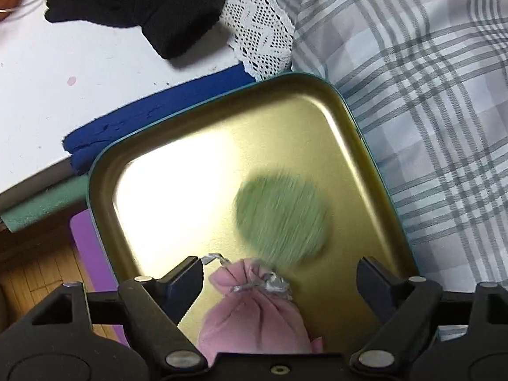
Input: Compared to 16 centimeters, is the green fuzzy ball wider?
Output: no
Input: How far is the green fuzzy ball from where the picture was taken? Report lengths in cm. Tell me briefly.
Output: 24.7 centimeters, roughly.
Input: Give me the range from the camera to the plaid bedspread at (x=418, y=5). Report lengths in cm. Tell me briefly.
Output: Depth: 20.1 centimeters.
